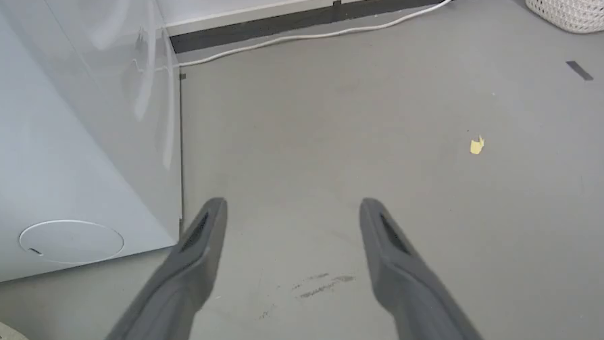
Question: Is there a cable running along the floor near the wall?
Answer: Yes, a white one

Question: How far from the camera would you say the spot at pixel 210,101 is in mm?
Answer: Estimated at 681 millimetres.

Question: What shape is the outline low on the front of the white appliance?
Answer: A round, oval-looking outline

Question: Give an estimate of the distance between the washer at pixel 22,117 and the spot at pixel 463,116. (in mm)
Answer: My estimate is 634 millimetres.

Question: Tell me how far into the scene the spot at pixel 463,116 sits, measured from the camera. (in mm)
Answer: 616 millimetres from the camera.

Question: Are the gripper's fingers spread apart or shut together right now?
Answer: The gripper is open, with its two fingers spread apart.

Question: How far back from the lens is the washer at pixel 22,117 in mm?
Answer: Roughly 242 millimetres from the viewpoint.

